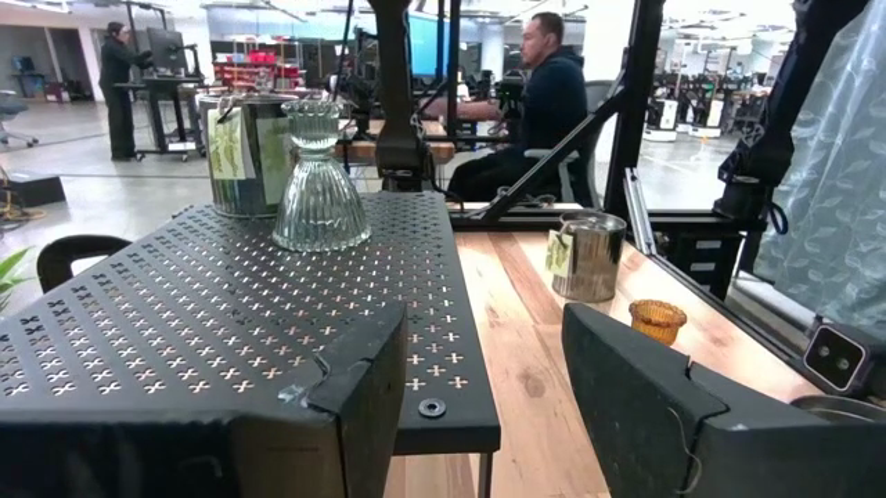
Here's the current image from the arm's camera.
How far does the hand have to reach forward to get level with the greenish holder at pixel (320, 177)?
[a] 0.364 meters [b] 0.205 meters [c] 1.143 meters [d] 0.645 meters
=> [b] 0.205 meters
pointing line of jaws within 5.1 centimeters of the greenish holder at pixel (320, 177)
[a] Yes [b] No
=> [b] No
